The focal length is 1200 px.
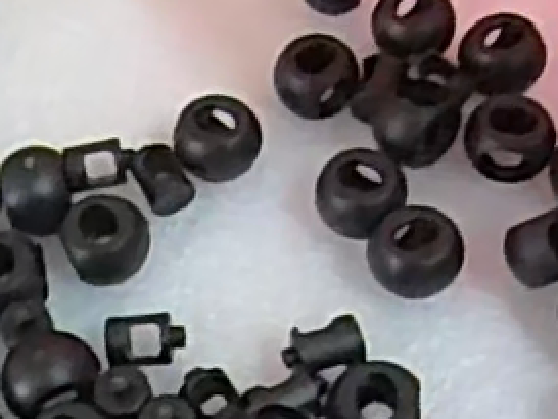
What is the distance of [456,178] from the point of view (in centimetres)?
24.7

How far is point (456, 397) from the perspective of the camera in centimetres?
22.1

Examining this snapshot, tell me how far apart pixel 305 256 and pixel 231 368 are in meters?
0.029

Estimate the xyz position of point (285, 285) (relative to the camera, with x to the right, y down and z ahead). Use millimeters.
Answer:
(1, 15, 238)

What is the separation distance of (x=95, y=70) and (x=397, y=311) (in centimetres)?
9.3

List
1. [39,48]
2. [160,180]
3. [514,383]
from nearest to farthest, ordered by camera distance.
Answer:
[514,383] < [160,180] < [39,48]

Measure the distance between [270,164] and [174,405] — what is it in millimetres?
67

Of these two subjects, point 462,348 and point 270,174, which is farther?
point 270,174

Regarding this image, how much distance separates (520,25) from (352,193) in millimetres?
55

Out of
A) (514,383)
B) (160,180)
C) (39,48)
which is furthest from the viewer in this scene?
(39,48)

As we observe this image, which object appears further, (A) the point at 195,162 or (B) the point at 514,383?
(A) the point at 195,162

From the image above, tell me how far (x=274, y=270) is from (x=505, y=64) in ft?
0.219

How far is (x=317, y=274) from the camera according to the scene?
238mm

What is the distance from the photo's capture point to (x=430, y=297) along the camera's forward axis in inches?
9.19

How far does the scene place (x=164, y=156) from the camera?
0.811ft

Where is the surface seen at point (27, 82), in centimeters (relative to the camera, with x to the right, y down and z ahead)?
(-5.7, -2.9, 27.3)

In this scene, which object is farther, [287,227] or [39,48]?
[39,48]

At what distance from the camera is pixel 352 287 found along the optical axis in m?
0.236

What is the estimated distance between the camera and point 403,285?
230mm

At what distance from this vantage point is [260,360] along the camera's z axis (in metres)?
0.227

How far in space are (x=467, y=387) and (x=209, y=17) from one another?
0.110 metres

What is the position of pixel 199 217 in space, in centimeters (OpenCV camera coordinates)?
(-1.7, 0.2, 24.9)

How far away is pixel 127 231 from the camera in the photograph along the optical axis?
23.4 cm
